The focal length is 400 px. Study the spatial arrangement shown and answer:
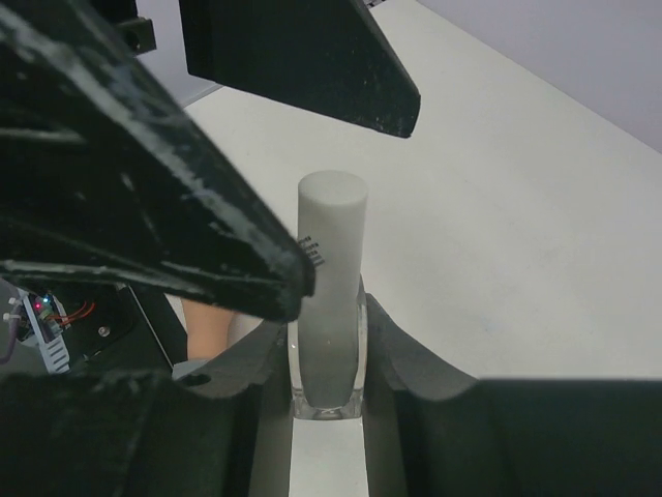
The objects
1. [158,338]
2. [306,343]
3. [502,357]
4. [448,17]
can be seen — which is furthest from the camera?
[448,17]

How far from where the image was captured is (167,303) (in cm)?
54.4

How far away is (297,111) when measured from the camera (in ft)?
2.297

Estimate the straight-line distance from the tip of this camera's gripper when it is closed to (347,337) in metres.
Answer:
0.046

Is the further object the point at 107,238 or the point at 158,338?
the point at 158,338

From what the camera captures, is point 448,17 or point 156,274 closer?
point 156,274

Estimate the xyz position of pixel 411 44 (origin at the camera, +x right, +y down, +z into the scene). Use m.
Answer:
(0.151, -0.401, 0.767)

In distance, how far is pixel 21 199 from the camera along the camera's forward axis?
66 mm

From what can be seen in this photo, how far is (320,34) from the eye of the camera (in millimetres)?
112

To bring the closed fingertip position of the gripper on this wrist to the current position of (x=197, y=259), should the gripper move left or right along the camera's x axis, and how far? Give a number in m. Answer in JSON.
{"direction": "left", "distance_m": 0.020}

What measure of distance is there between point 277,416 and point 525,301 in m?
0.493

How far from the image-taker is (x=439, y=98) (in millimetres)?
691

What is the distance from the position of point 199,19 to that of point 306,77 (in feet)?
0.130

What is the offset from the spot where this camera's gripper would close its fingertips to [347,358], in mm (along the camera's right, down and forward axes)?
(5, 10, -44)

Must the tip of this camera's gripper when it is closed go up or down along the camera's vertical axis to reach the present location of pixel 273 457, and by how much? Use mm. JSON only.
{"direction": "down", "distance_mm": 25}

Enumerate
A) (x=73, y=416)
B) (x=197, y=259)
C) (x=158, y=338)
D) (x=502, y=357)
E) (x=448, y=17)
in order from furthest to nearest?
(x=448, y=17), (x=158, y=338), (x=502, y=357), (x=197, y=259), (x=73, y=416)

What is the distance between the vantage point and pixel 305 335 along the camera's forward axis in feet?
0.341

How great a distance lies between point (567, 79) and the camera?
0.661 m

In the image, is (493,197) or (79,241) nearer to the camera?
(79,241)

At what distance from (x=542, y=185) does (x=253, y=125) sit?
47.0 centimetres

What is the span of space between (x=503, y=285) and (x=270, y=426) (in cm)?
50.0

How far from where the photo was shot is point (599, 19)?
573mm

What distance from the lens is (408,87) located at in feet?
0.367

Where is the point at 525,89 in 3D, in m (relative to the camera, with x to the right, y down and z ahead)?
(0.333, -0.282, 0.688)

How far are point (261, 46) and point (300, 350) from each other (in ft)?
0.296

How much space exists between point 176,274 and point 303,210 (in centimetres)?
3.6

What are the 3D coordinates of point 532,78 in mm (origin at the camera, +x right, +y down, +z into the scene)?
(350, -306, 699)
